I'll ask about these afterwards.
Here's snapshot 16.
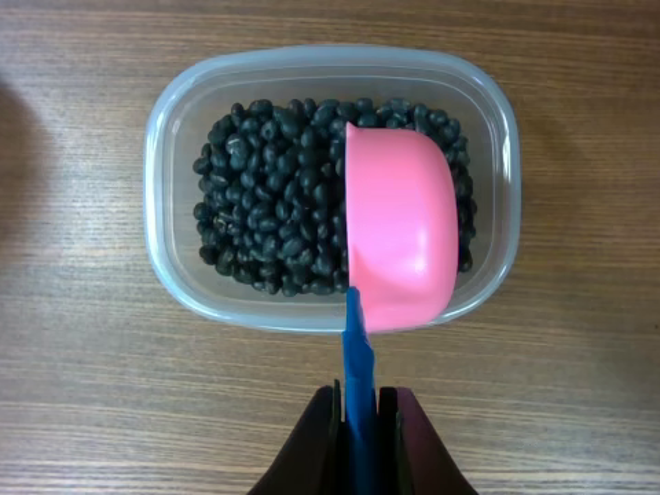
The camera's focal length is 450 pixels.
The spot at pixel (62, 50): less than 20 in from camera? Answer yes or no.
yes
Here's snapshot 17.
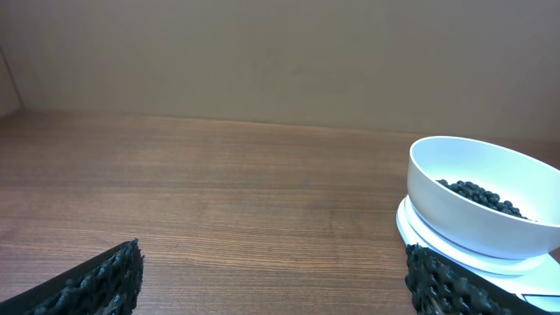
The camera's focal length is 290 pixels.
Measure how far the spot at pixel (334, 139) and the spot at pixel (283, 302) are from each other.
roughly 14.6 in
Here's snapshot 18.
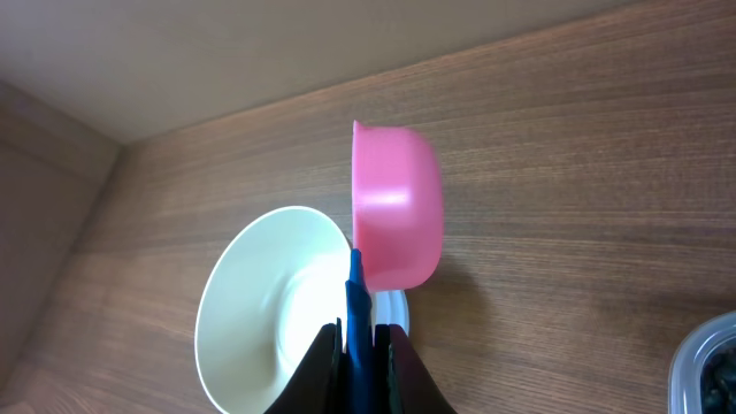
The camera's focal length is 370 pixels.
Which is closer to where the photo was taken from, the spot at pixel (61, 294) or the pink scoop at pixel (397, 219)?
the pink scoop at pixel (397, 219)
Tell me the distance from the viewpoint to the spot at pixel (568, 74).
roughly 13.8 in
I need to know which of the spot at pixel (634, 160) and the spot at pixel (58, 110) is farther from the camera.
the spot at pixel (58, 110)
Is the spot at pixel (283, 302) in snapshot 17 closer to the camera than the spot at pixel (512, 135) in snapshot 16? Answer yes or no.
no
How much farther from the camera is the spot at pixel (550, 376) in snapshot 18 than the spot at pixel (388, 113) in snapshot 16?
1.9 in
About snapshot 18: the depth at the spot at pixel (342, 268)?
roughly 13.4 in
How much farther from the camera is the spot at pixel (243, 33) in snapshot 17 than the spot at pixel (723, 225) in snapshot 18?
11.6 in
